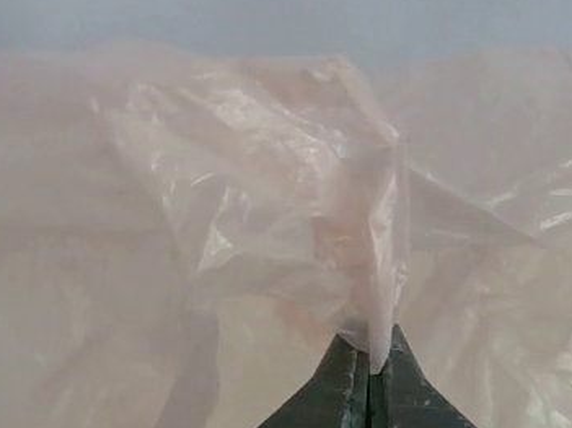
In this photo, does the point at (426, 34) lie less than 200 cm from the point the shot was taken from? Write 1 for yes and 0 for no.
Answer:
1
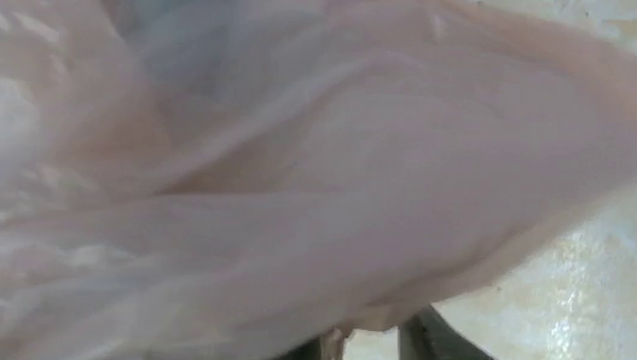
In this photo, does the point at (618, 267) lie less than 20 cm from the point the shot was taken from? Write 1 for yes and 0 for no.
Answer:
0
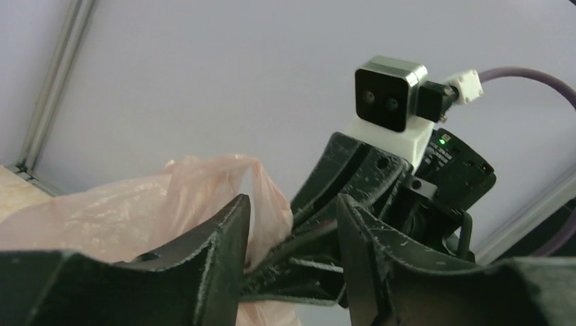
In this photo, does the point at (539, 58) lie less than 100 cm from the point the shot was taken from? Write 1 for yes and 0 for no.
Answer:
1
